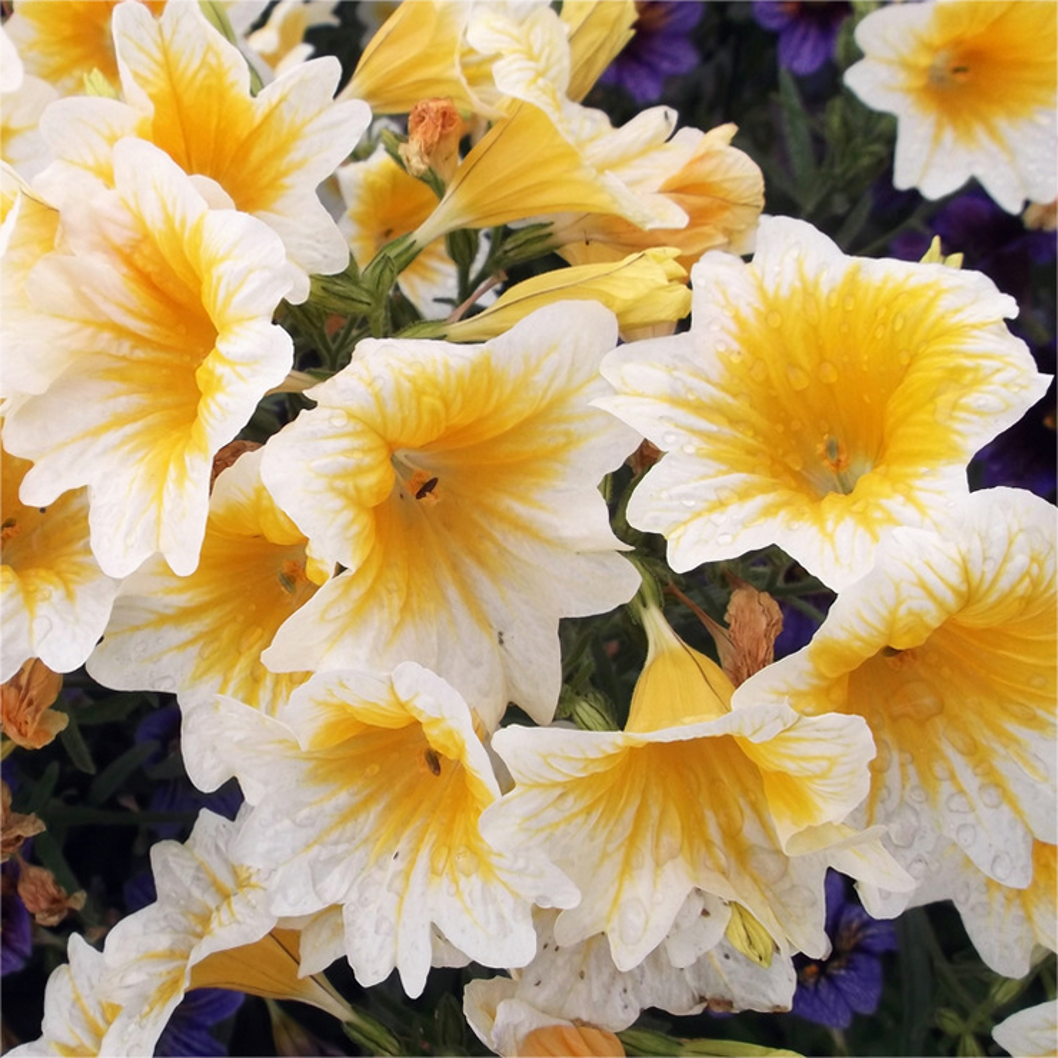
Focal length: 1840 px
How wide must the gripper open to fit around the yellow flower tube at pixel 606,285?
approx. 10 mm
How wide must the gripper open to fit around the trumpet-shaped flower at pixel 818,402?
approx. 55 mm
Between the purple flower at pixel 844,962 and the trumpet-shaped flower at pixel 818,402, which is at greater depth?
the purple flower
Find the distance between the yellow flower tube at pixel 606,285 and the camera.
approx. 254 mm
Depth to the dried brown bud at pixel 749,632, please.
approx. 250 mm
